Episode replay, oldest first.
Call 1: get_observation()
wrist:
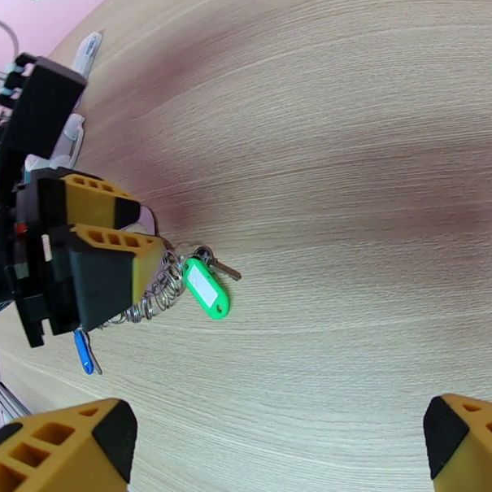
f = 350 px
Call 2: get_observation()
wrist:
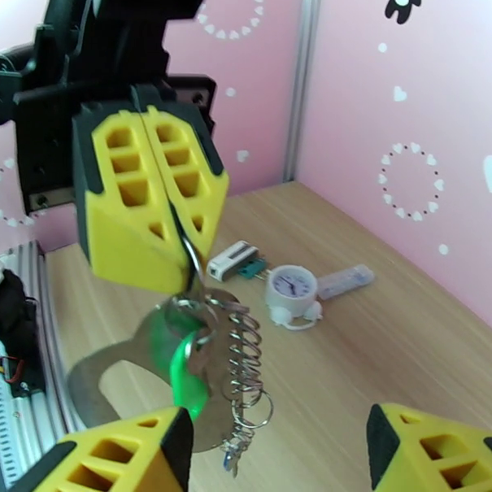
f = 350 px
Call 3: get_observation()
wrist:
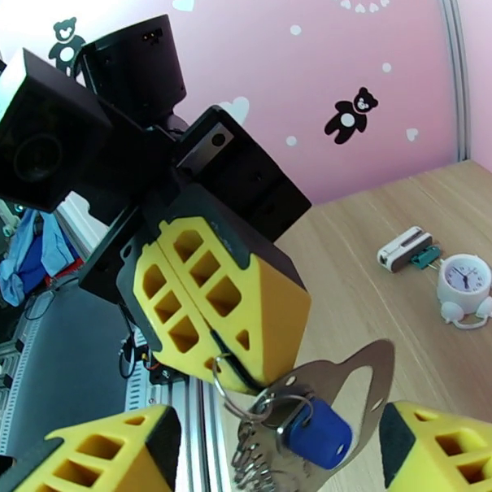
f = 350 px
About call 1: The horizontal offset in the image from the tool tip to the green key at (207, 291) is 48 mm left.
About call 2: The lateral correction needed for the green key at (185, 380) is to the left.
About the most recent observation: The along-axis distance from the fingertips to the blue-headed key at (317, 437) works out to 5 mm.
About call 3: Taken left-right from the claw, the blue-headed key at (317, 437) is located 11 mm right.
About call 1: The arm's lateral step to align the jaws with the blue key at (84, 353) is 200 mm left.
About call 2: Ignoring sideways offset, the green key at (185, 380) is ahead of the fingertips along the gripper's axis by 24 mm.
